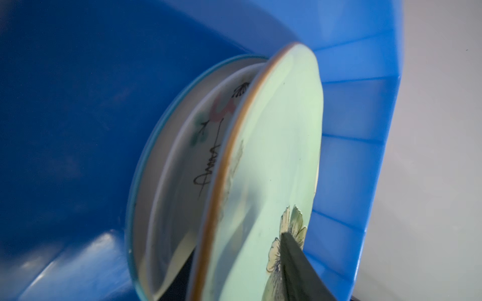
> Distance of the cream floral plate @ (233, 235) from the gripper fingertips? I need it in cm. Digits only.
1.9
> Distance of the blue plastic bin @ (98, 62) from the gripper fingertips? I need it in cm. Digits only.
11.0
